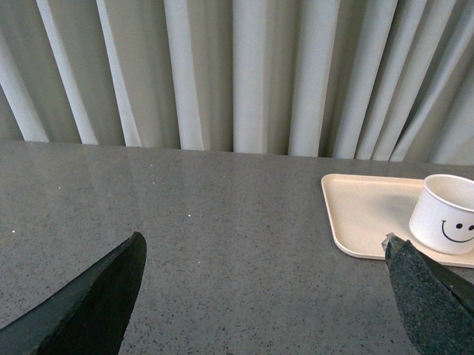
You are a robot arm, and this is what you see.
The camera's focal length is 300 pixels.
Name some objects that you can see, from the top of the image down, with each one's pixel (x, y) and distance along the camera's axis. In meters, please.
- beige plastic tray: [362, 210], 0.513 m
- white smiley face mug: [442, 219], 0.391 m

